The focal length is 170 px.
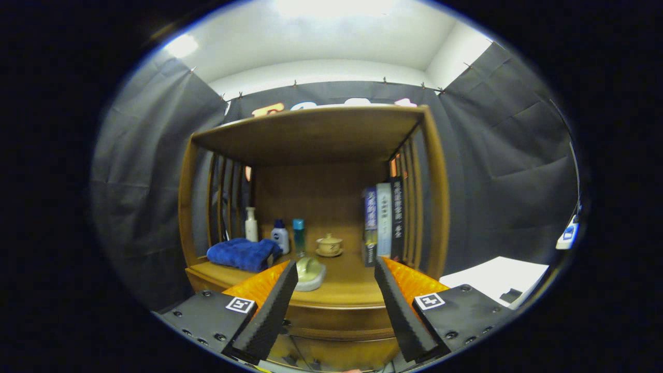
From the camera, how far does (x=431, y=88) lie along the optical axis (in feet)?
4.16

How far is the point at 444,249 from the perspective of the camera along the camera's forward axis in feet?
0.73

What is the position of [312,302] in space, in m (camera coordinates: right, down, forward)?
(-0.044, 0.233, 0.250)

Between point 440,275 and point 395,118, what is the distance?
1.160ft

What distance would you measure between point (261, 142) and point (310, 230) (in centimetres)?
40.5

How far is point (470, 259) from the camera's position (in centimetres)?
92.1

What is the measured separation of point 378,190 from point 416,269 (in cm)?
25.3

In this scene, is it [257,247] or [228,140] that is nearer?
[228,140]

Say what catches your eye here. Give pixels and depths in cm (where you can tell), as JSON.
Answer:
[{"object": "drawer", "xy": [337, 331]}, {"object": "blue towel", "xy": [243, 254], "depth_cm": 36.7}, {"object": "lidded cup", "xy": [329, 244], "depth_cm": 53.0}, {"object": "pale dish", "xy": [309, 271], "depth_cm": 33.2}]

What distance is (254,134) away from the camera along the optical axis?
13.95 inches

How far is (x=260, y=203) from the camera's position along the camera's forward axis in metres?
0.66

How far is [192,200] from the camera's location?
2.768ft

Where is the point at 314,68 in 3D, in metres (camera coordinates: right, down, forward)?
(-0.236, -1.591, 1.363)

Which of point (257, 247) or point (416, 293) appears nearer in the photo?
point (416, 293)

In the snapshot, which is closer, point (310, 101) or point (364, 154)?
point (364, 154)

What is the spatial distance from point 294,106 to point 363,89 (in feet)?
2.11

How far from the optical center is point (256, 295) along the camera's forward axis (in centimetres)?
8.0

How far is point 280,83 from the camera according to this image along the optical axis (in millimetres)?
1301
